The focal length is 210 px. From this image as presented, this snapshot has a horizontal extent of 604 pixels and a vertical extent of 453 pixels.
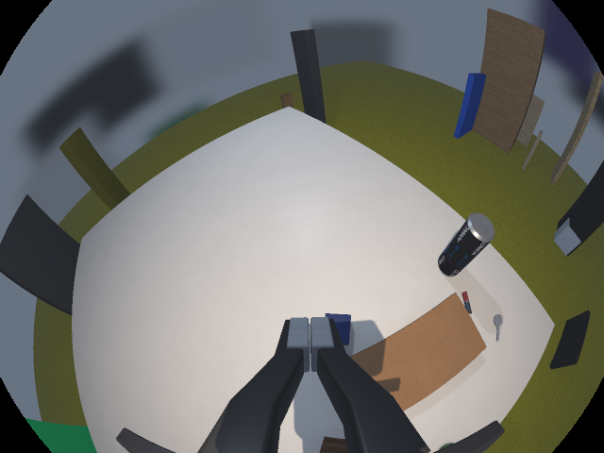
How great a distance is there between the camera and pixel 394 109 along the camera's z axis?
222.4cm

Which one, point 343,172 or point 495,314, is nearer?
point 495,314

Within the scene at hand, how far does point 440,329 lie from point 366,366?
0.130 meters

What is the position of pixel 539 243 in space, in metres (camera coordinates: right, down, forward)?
(1.929, 0.142, 0.903)

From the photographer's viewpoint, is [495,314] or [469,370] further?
[495,314]

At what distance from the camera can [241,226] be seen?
46.9 cm

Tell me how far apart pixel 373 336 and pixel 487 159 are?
2.363 metres

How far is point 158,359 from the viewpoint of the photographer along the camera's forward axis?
0.993ft

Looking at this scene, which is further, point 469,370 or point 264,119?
point 264,119

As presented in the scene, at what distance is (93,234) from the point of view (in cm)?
58.9

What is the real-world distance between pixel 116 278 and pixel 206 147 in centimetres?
58.6

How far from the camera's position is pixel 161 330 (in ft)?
1.118

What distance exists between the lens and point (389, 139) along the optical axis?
5.972 ft

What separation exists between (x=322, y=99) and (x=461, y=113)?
1.524 meters

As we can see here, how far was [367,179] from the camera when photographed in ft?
1.628

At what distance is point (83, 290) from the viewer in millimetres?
428

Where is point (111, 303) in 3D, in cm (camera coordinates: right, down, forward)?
(-53.6, 21.7, 39.0)
